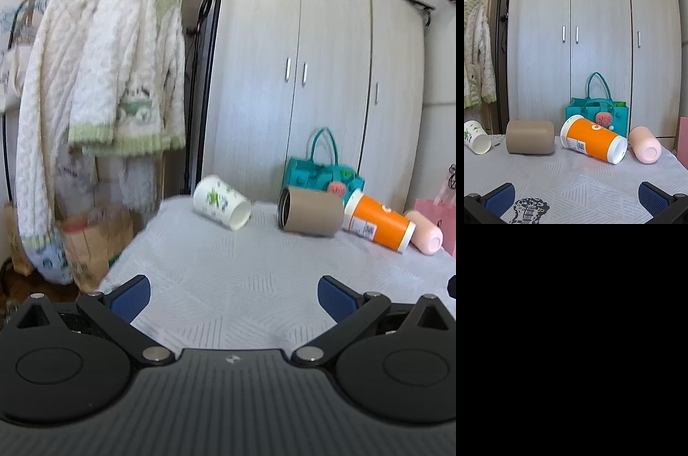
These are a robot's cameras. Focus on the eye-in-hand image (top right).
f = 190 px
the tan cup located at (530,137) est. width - 7.5 cm
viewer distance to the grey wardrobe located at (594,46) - 97.3 cm
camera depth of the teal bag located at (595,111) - 87.5 cm
